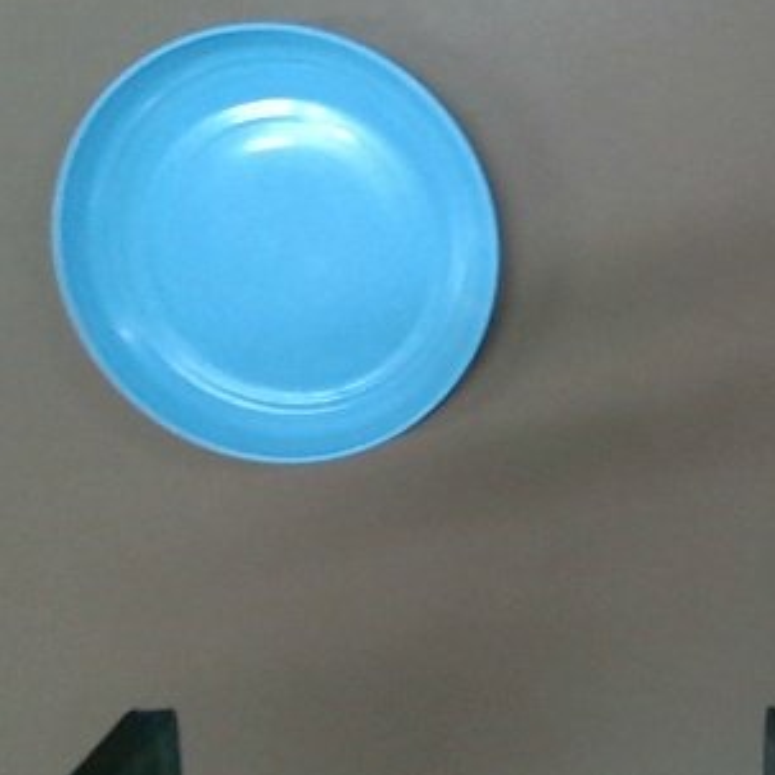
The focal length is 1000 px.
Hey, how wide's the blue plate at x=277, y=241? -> About 19.7 cm, judging by the image.
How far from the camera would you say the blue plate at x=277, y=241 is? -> Around 45.8 cm.
